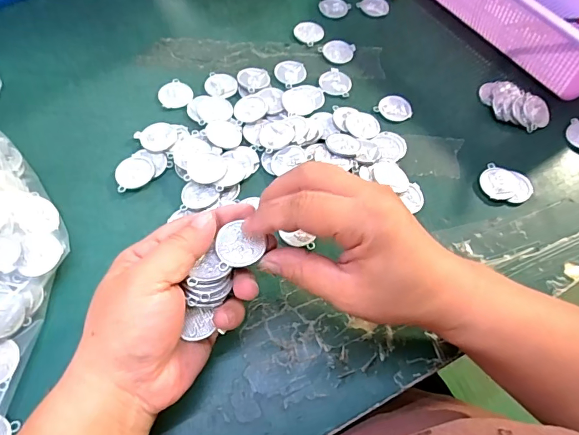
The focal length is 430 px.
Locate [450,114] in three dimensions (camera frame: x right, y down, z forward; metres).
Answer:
(0.146, -0.094, 0.387)

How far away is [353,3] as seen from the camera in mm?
450

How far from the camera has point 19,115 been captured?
35.6 centimetres

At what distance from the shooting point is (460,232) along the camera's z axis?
0.330m

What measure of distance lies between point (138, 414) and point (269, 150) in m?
0.213

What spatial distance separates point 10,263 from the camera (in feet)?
0.881

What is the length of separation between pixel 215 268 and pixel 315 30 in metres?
0.294

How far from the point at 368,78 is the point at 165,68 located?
0.190 m

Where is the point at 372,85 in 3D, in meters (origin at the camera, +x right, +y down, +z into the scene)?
(0.077, -0.123, 0.399)

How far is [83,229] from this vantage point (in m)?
0.311

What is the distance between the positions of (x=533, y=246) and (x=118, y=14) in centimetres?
43.7

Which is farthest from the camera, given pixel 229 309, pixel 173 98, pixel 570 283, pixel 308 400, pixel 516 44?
pixel 516 44

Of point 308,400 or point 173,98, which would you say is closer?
point 308,400

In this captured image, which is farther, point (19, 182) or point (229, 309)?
point (19, 182)

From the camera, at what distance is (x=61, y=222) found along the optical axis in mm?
311

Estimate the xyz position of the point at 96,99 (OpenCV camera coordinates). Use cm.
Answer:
(-16.9, -10.3, 37.4)

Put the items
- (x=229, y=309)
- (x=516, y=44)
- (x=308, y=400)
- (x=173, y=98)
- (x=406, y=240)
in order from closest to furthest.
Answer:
(x=406, y=240) < (x=229, y=309) < (x=308, y=400) < (x=173, y=98) < (x=516, y=44)

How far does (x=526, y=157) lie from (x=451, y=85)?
0.097 m

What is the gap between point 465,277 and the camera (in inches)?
8.95

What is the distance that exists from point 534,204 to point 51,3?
493 mm

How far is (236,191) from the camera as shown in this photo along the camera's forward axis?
333mm

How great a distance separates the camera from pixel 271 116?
371mm
